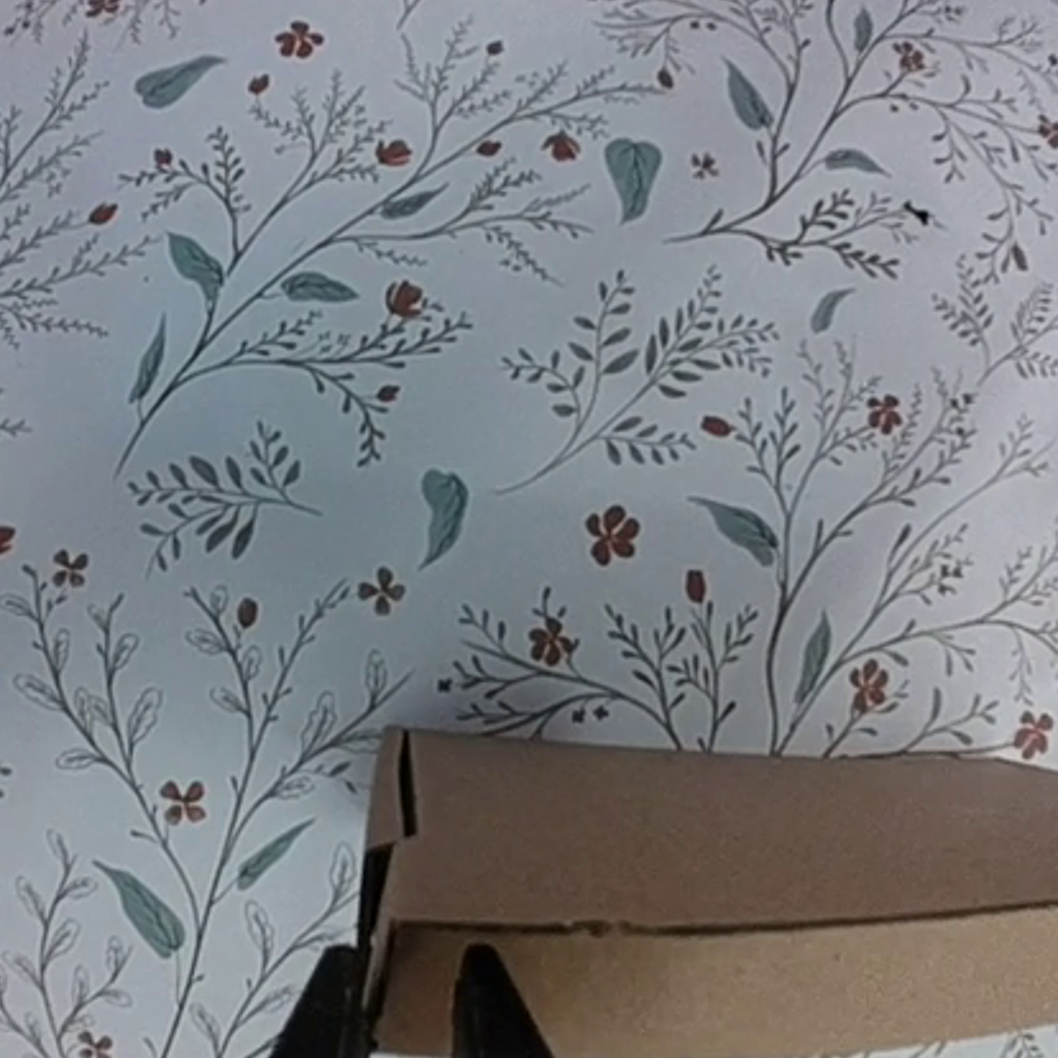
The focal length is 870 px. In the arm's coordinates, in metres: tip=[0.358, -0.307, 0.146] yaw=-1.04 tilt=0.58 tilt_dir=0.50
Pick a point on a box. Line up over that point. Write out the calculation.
Box: pixel (683, 905)
Spot straight below the gripper: (409, 986)
Gap right in the picture: about 0.034 m
Gap up in the picture: about 0.008 m
Picture right, in the arm's axes = (cos(yaw), sin(yaw)) = (cos(-1.04), sin(-1.04)) = (0.506, -0.862)
Picture up, in the arm's axes = (-sin(yaw), cos(yaw)) = (0.862, 0.506)
Move = gap right * picture right + gap up * picture up = 0.034 * (0.506, -0.862) + 0.008 * (0.862, 0.506) = (0.024, -0.025) m
New position = tip + move = (0.358, -0.307) + (0.024, -0.025) = (0.382, -0.332) m
Distance to move = sqrt(0.024^2 + (-0.025)^2) = 0.035 m
Lined up already (within 0.02 m)? 0.035 >= 0.02, so no
